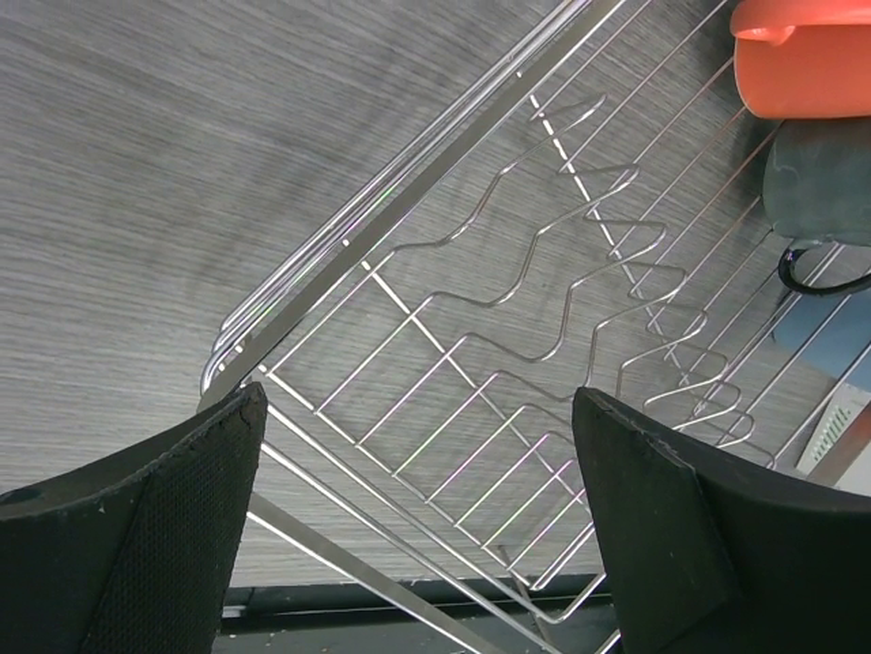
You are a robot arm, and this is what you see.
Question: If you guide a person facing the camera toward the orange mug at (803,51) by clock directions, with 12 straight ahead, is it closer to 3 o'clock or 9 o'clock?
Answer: 9 o'clock

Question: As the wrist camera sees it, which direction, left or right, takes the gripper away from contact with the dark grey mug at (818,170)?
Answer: left

